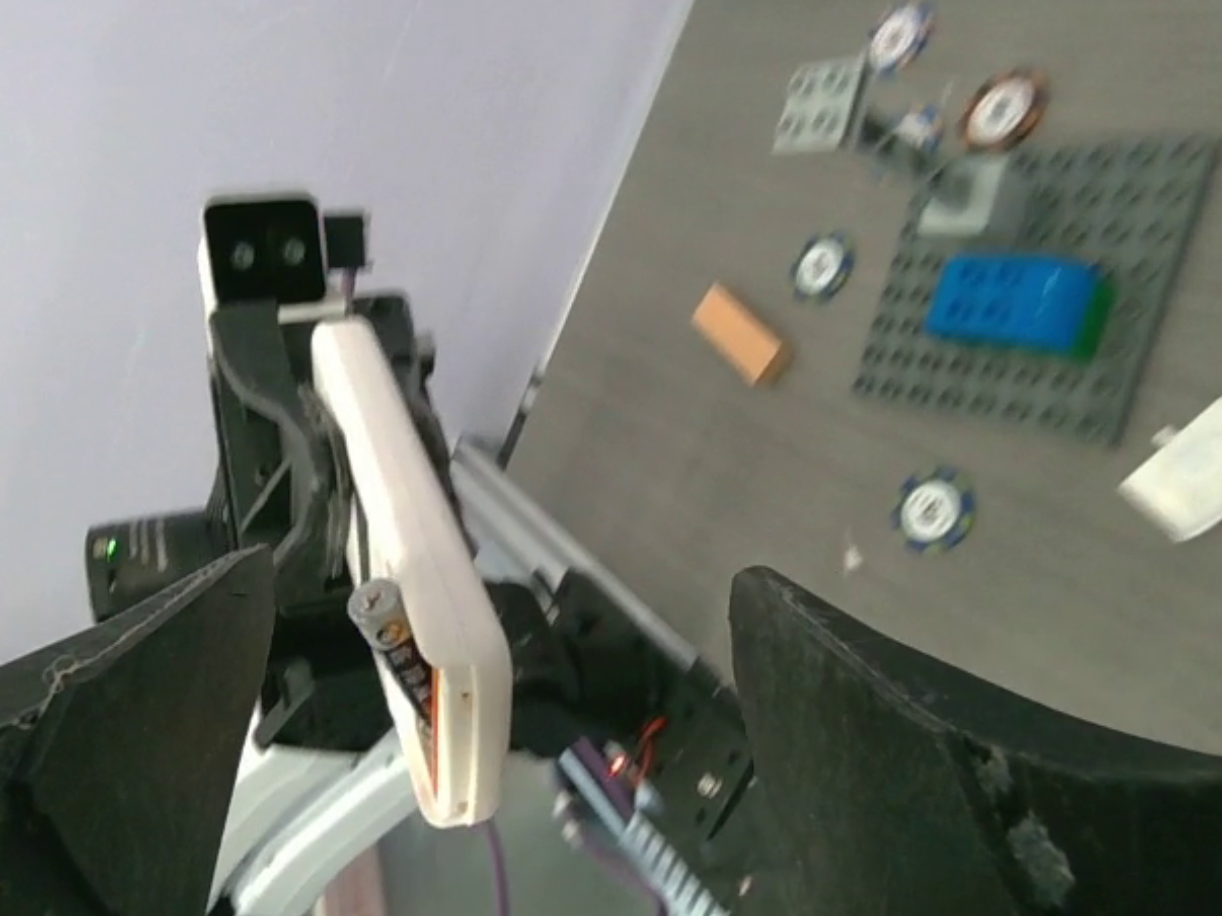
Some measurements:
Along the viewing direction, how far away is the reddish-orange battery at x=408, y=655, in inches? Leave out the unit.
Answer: 6.3
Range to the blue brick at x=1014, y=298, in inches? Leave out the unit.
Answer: 13.9
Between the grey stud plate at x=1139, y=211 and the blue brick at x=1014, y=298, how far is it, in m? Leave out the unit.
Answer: 0.065
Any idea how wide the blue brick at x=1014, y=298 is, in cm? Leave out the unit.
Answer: 3.8
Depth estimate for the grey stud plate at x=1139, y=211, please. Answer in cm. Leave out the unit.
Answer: 35.5
